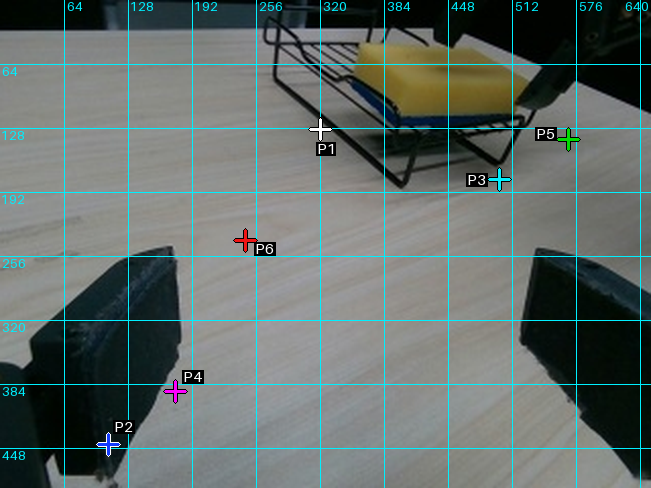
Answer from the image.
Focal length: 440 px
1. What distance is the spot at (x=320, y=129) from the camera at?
360 mm
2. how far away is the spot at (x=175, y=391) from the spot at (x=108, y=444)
110 mm
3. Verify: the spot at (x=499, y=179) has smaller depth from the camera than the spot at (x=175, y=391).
No
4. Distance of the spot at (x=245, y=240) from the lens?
243 mm
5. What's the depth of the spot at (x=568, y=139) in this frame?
434 mm
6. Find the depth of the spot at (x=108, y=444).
66 mm
